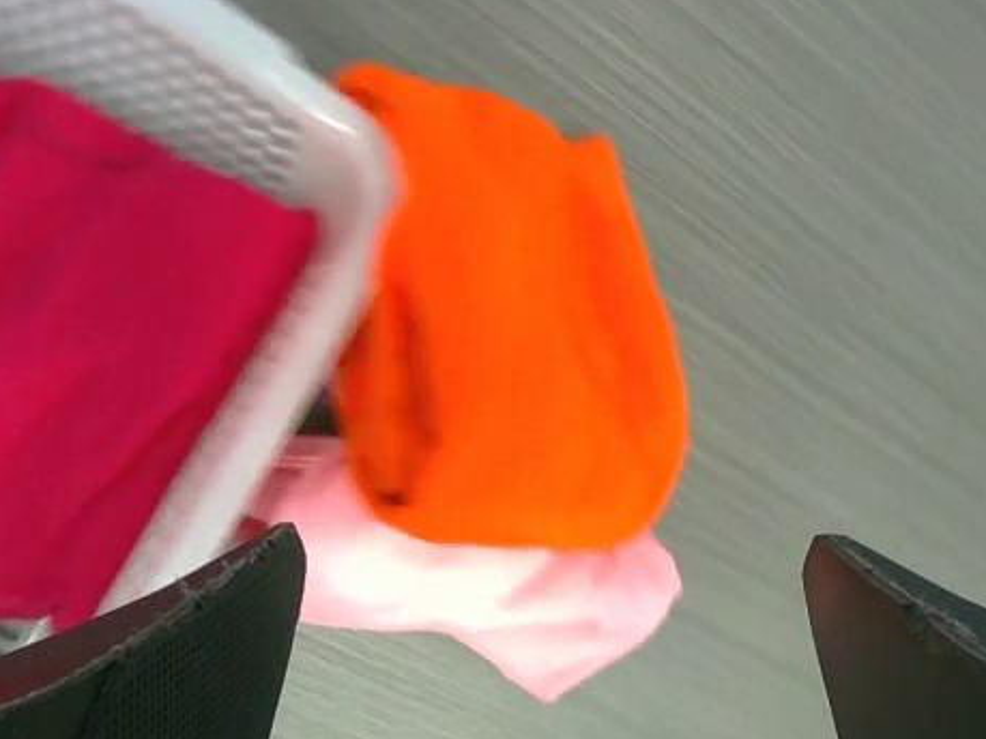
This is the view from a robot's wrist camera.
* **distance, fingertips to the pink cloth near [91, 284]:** 10.0 in
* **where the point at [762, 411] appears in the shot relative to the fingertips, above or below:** above
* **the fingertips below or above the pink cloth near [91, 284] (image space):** below
